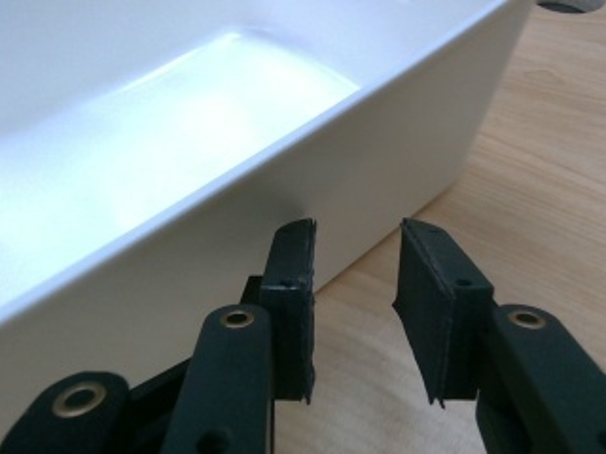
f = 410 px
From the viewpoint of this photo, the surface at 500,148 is 197 mm away.
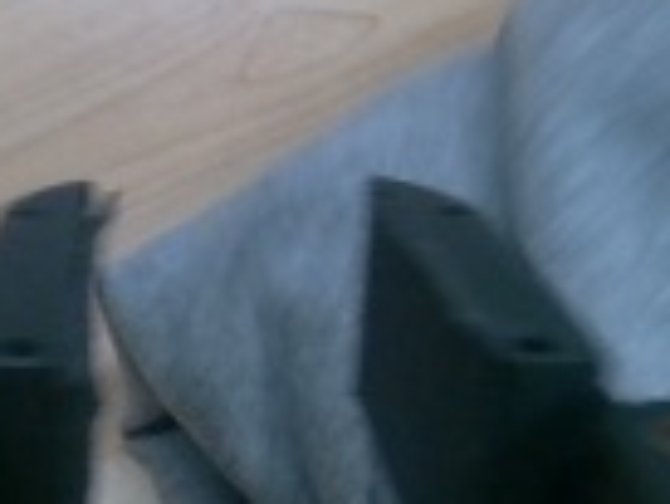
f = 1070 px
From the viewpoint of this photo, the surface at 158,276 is 168 mm away.
